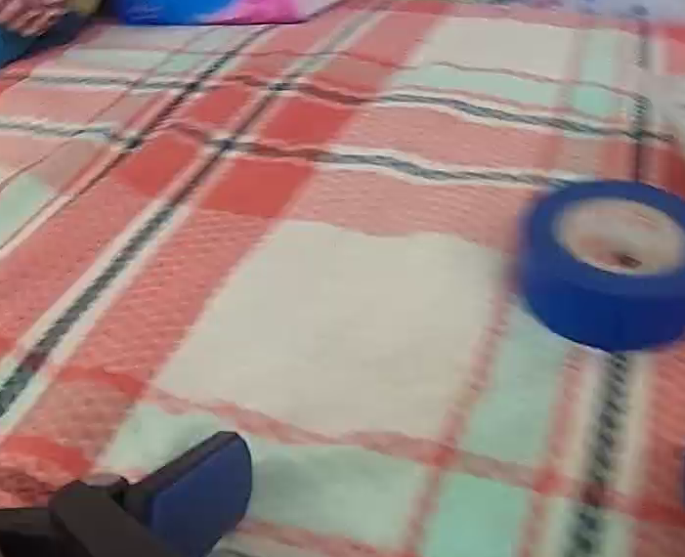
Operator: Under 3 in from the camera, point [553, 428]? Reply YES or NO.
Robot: NO
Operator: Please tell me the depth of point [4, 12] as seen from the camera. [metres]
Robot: 0.349 m
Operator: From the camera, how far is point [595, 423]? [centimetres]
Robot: 15.7 cm
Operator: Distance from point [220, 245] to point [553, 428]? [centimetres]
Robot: 11.8 cm
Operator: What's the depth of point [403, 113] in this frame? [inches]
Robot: 11.2 in
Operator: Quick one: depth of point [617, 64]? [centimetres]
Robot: 31.7 cm
